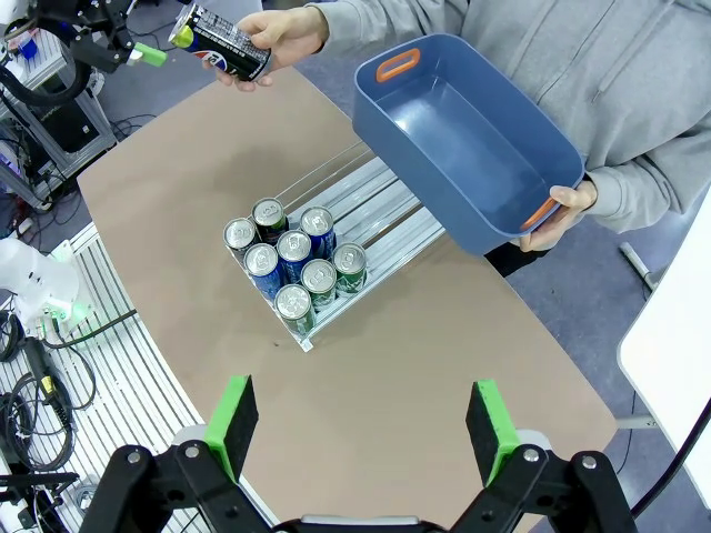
What's farther from the viewpoint: pixel <634, 277> or pixel <301, 355>?
a. pixel <634, 277> b. pixel <301, 355>
Answer: a. pixel <634, 277>
Looking at this photo, is pixel <200, 79> farther from the camera than pixel <456, 473>?
a. Yes b. No
Answer: a. Yes
How far from pixel <456, 473> is pixel <200, 79>?
a. 4720 millimetres b. 9884 millimetres c. 2254 millimetres d. 20698 millimetres
Answer: c. 2254 millimetres
So how far away from us is pixel <592, 52> in this picture?
a. 612 millimetres b. 401 millimetres
Answer: b. 401 millimetres
Estimate how far from the lens pixel <568, 221> is.
a. 454 millimetres b. 850 millimetres
Answer: a. 454 millimetres
Please give distance of pixel <392, 300> from pixel <301, 355>.
a. 370 millimetres b. 189 millimetres
Answer: b. 189 millimetres
What's the z-distance of pixel <392, 300> from the camera?
a. 1479 millimetres b. 496 millimetres c. 1028 millimetres d. 714 millimetres
Answer: d. 714 millimetres
